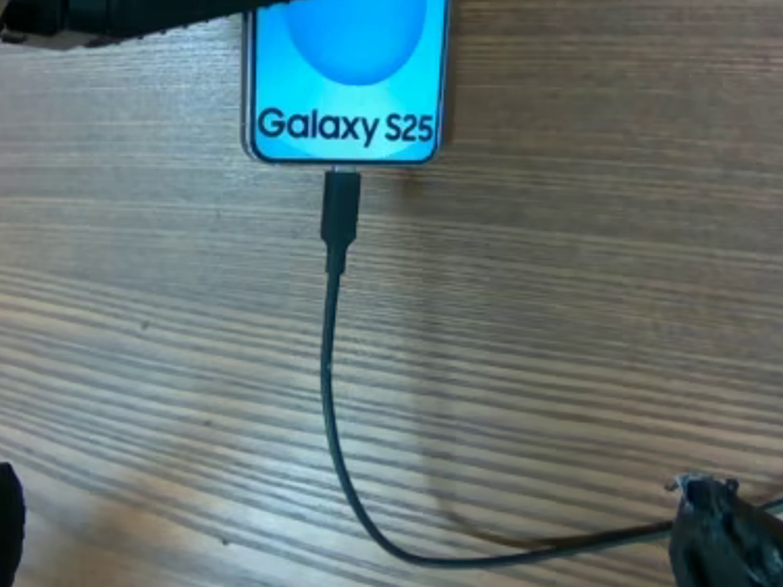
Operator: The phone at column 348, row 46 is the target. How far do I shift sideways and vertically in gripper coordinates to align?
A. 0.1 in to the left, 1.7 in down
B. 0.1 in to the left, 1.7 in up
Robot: B
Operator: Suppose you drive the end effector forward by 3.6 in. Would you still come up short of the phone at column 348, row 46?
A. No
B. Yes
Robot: B
